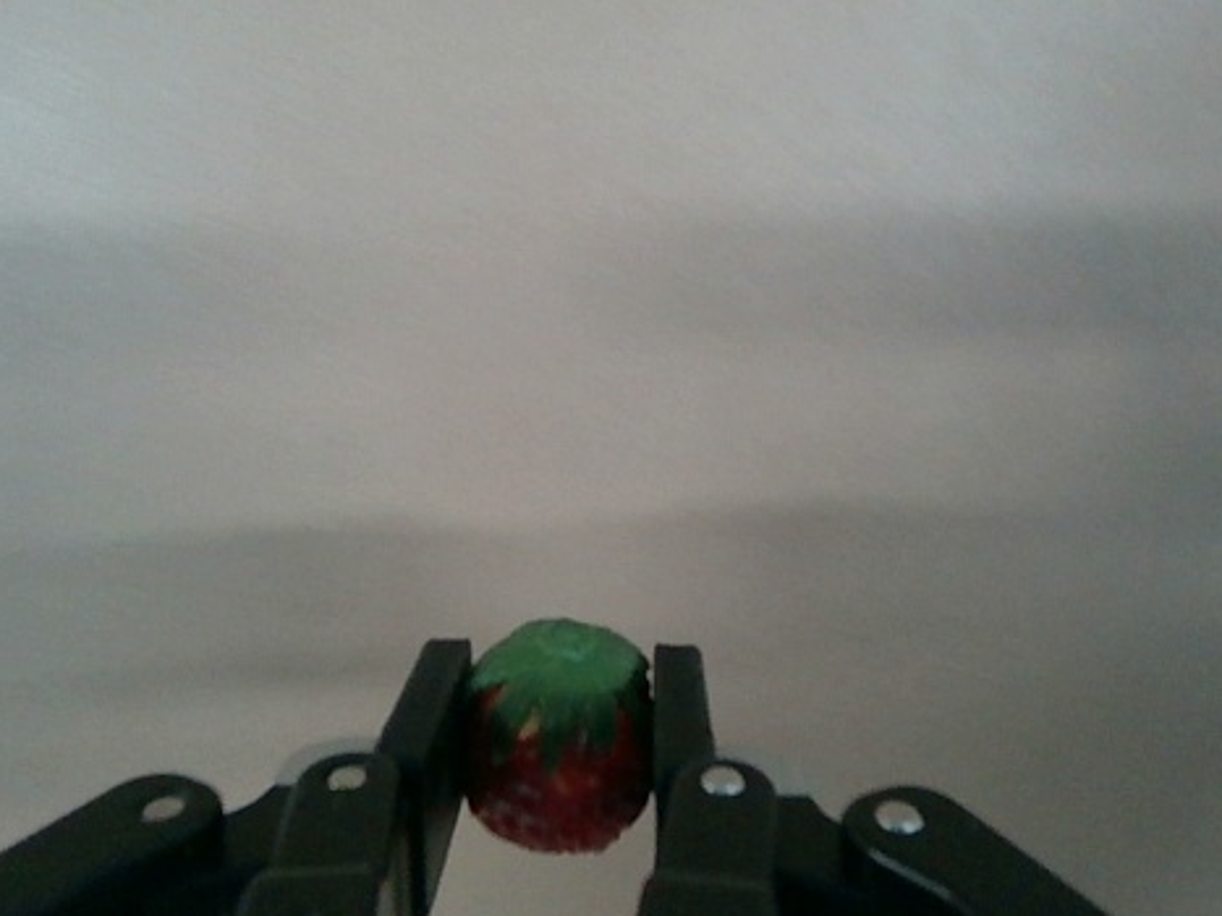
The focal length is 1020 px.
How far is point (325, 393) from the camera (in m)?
0.232
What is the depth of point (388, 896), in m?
0.096
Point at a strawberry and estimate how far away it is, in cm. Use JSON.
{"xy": [558, 692], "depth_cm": 14.4}
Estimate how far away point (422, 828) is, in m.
0.125
